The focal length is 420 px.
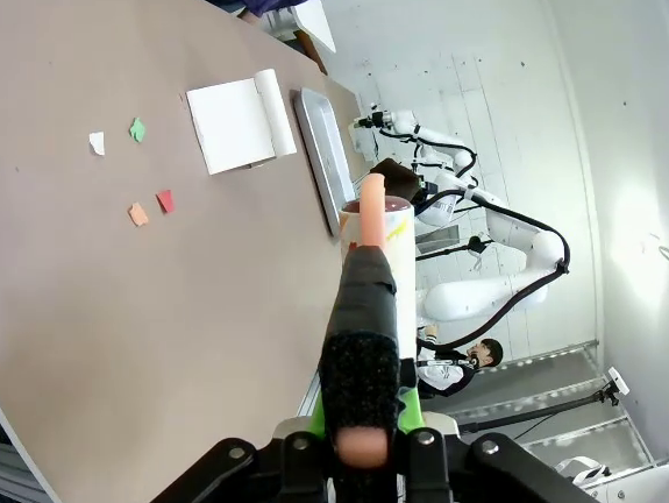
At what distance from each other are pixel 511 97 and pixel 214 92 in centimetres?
373.8

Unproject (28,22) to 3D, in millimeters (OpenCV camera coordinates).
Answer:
(-229, -171, 221)

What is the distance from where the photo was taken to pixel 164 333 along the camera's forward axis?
0.337 m

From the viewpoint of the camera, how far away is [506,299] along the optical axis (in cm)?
107.6

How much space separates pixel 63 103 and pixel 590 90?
3.790 metres

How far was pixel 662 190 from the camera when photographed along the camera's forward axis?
2.226m

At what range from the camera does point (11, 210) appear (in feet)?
0.678

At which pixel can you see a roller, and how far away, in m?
(379, 231), 0.176 m

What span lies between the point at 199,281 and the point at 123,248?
108 mm

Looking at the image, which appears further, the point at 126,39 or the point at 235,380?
the point at 235,380

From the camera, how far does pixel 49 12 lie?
0.243 m

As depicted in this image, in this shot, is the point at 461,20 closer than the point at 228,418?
No

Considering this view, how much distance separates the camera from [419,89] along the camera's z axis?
3722 millimetres

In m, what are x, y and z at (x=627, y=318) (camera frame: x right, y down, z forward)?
(2.542, 0.577, 3.018)

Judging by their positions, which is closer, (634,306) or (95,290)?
(95,290)

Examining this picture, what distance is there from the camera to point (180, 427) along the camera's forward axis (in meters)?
0.323

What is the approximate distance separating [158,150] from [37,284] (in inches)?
7.80

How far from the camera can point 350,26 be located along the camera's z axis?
3705 mm
